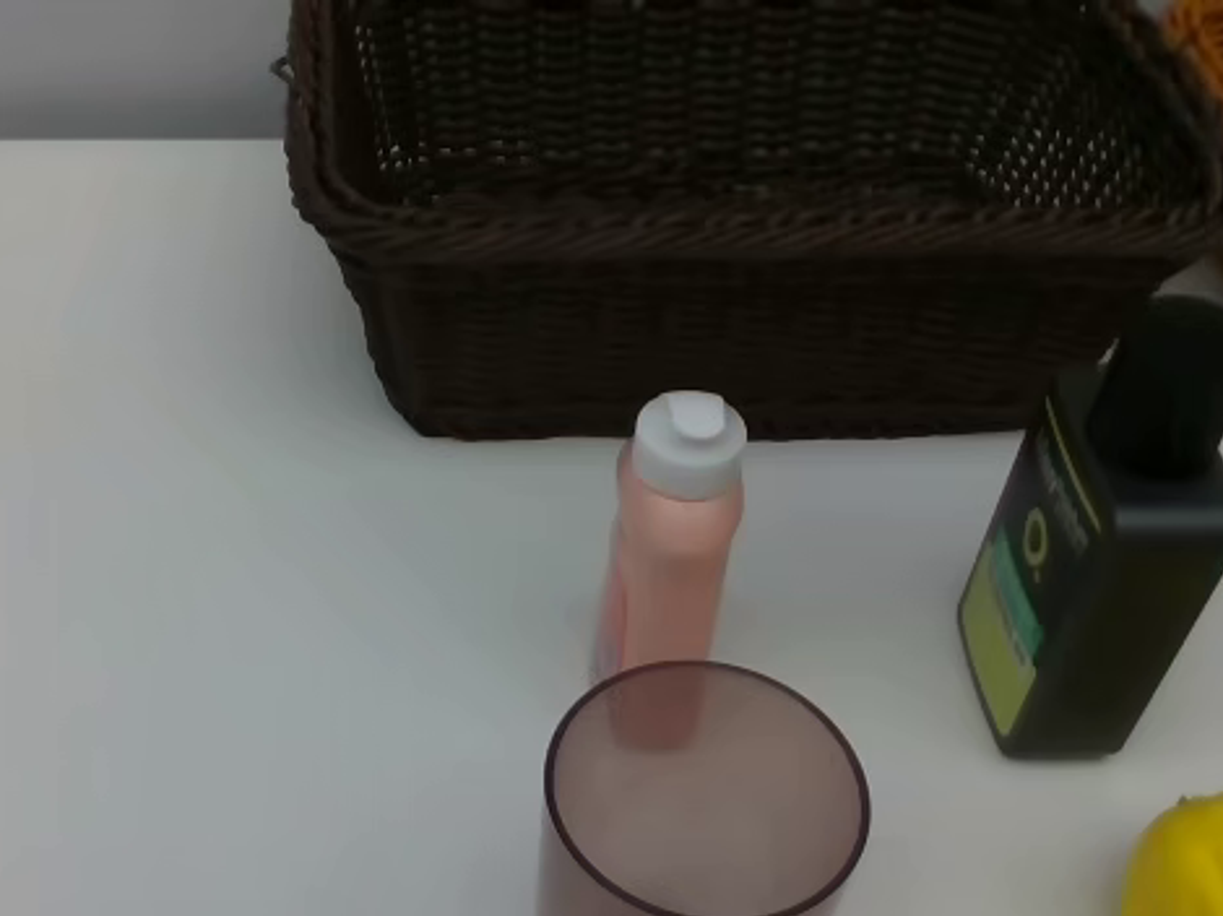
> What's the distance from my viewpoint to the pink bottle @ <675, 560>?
405 mm
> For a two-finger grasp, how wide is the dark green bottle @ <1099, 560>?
66 mm
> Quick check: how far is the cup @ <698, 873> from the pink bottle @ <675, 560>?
82 mm
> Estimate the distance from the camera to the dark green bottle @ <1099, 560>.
401 mm
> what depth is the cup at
374 mm
